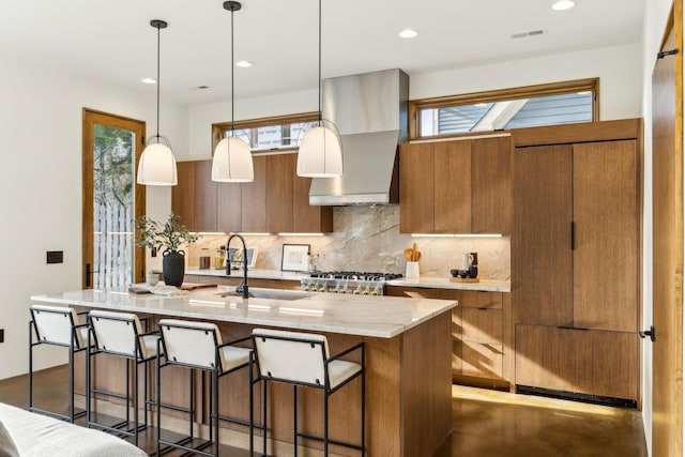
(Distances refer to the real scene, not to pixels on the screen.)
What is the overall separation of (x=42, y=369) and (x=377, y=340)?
153 inches

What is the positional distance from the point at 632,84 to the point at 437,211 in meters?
2.01

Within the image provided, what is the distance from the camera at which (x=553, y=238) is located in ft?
13.8

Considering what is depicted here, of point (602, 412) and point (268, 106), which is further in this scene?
point (268, 106)

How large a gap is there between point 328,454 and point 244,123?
4.63m

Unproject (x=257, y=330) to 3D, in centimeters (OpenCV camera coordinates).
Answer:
(-45, 54, 274)

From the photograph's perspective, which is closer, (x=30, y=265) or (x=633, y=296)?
(x=633, y=296)

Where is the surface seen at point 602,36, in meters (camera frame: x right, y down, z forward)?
(2.18, -1.61, 4.33)

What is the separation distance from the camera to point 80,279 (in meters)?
5.41

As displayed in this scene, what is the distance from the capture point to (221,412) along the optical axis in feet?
11.0

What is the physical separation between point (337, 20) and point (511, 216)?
7.20 feet

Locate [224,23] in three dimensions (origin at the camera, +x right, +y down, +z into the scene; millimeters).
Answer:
(-926, -1609, 4039)

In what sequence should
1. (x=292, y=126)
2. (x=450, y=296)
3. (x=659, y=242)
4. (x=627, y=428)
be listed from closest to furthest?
(x=659, y=242) → (x=627, y=428) → (x=450, y=296) → (x=292, y=126)

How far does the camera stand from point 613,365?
13.1 feet

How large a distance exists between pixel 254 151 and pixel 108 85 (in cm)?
177

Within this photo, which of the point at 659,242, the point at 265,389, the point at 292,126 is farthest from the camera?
the point at 292,126

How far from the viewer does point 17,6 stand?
12.2ft

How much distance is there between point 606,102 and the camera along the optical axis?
457 centimetres

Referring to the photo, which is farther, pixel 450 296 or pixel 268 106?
pixel 268 106

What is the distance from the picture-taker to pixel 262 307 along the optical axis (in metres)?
3.22

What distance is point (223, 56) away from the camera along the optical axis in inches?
190

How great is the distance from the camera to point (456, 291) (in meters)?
4.60

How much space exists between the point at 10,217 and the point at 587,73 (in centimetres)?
547
